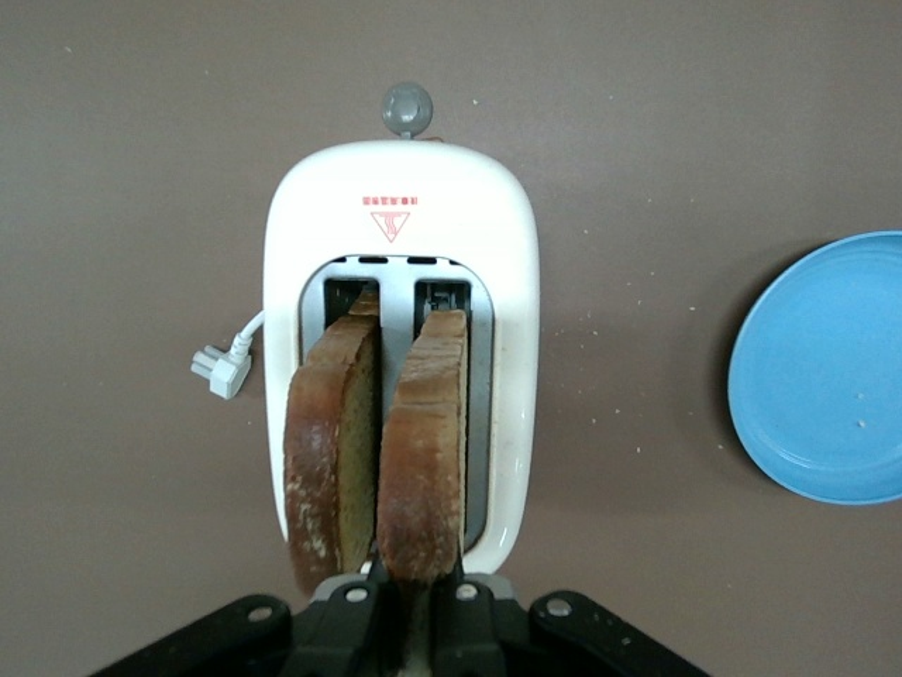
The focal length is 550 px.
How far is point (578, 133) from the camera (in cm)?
38.1
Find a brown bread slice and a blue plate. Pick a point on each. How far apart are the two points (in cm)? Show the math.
Brown bread slice: pixel (423, 436), depth ≈ 13.6 cm
Blue plate: pixel (832, 371), depth ≈ 39.9 cm
Offset in the image plane ≈ 28.6 cm
Depth offset = 39.9 − 13.6 = 26.3 cm
Total distance = √(offset in the image plane² + depth offset²) = √(28.6² + 26.3²) = 38.9 cm
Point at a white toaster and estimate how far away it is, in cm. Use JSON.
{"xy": [403, 213], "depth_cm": 23.8}
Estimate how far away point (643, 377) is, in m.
0.413
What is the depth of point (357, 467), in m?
0.208
